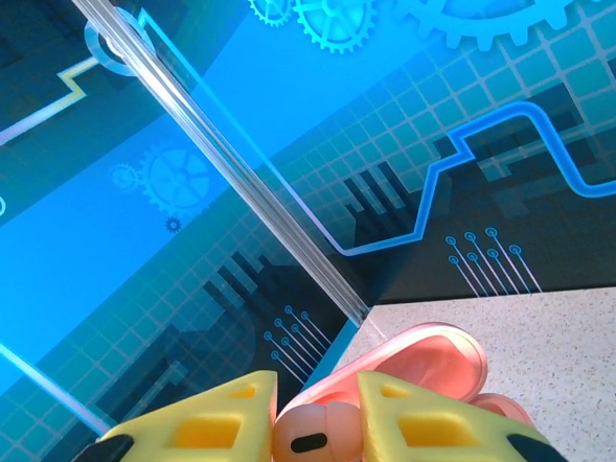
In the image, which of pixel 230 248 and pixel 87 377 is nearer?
pixel 87 377

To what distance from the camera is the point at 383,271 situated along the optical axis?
83.4cm

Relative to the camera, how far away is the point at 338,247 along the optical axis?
87.3 centimetres

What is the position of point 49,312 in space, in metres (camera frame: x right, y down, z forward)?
(-0.415, 0.131, 0.653)

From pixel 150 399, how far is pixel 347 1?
694 millimetres

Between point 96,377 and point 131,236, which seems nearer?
point 96,377

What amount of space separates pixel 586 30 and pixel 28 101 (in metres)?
0.799

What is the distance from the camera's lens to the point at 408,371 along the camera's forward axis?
10.1 cm

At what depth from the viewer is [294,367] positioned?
0.871m

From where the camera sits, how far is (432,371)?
0.327 feet

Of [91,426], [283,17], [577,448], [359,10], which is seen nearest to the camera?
[577,448]

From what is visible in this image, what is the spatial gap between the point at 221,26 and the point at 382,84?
0.956 ft

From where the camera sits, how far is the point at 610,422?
0.416m

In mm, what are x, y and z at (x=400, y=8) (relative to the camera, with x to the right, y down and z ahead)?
(109, -262, 485)

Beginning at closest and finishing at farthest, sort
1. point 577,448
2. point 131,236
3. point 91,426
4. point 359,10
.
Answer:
point 577,448 → point 359,10 → point 91,426 → point 131,236

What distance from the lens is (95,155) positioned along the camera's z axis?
2.418 feet

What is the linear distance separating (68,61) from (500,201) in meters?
0.767

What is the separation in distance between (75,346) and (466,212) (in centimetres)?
65.9

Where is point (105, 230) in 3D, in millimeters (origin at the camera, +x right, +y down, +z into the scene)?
(-358, -1, 722)

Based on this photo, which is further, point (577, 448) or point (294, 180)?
point (294, 180)

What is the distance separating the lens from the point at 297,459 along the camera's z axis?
0.079 metres

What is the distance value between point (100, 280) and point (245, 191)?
32.8 centimetres

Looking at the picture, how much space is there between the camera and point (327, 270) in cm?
93.2
